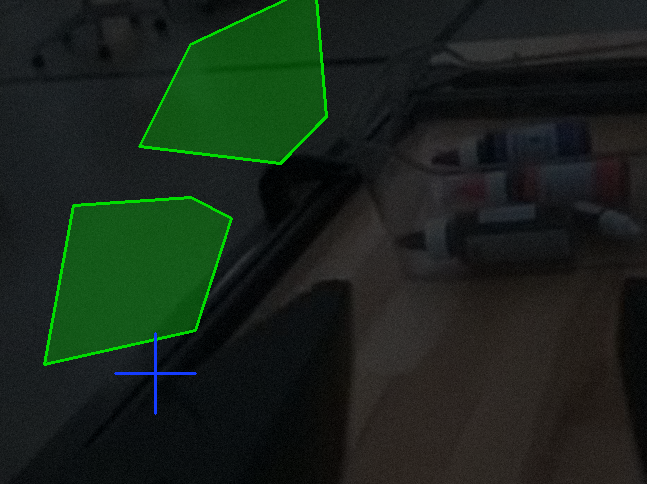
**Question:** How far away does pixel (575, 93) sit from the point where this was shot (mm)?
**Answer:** 752 millimetres.

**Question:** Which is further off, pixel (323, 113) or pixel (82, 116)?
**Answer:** Pixel (82, 116).

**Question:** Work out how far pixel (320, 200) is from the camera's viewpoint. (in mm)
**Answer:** 711 millimetres.

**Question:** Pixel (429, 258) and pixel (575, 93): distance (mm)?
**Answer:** 255 millimetres.

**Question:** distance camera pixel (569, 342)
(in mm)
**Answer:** 507 millimetres.

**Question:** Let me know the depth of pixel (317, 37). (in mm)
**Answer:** 4169 millimetres.

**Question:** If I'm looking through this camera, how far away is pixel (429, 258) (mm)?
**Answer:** 594 millimetres.

